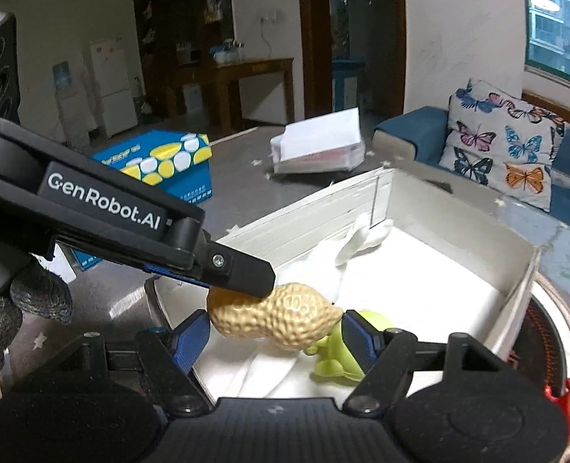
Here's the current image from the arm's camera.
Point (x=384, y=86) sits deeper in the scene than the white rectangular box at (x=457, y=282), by 2.997 m.
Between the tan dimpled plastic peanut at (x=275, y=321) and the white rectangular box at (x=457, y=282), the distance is 0.230 m.
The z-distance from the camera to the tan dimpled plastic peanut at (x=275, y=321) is 0.130 m.
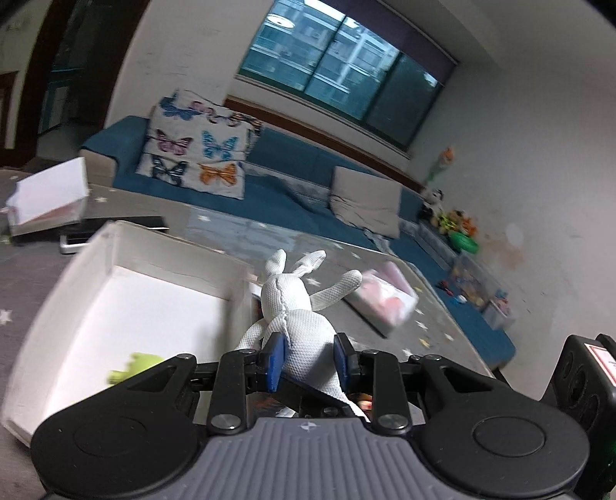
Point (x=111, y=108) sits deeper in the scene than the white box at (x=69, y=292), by 1.157 m.
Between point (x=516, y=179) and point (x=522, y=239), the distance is 0.531 m.
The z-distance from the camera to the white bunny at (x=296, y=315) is 0.178 m.
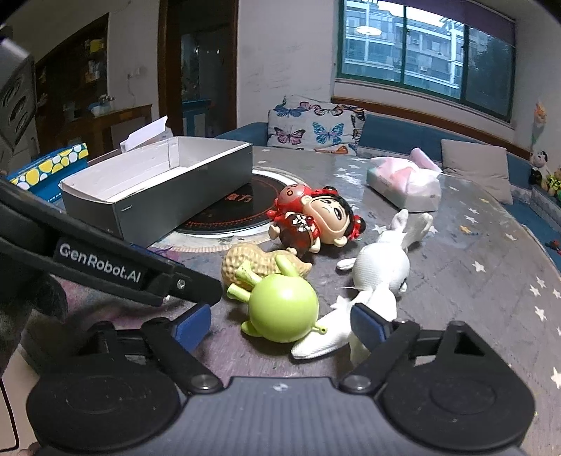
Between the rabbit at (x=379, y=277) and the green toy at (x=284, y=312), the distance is 0.084 m.
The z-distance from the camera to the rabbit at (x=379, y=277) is 0.196 m.
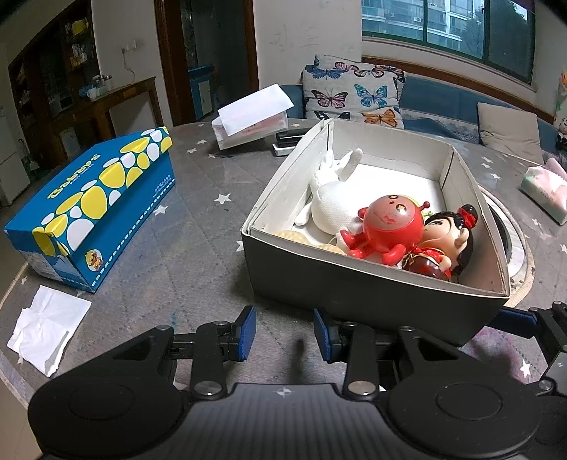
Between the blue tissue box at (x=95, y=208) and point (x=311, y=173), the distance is 0.247 m.
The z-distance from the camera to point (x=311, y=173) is 0.308 m.
